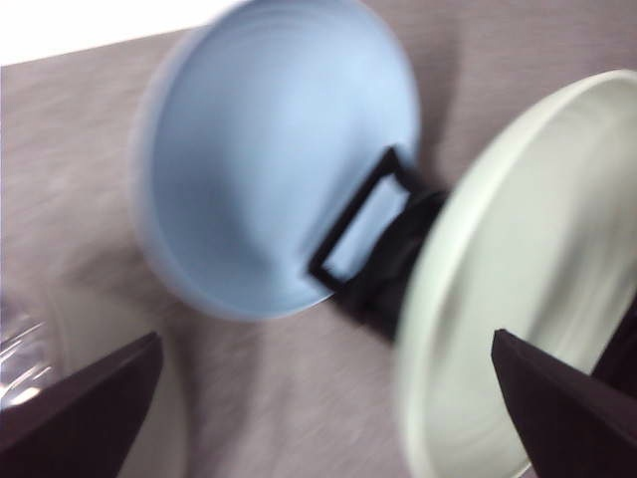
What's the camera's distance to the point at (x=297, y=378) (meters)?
0.338 meters
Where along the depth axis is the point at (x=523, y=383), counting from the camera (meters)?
0.095 meters
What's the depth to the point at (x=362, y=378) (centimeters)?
32.3 centimeters
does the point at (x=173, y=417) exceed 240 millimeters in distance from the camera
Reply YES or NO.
YES
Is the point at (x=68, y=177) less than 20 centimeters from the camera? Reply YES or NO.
NO
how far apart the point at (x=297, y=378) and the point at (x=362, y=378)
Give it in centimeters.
5.1 centimeters
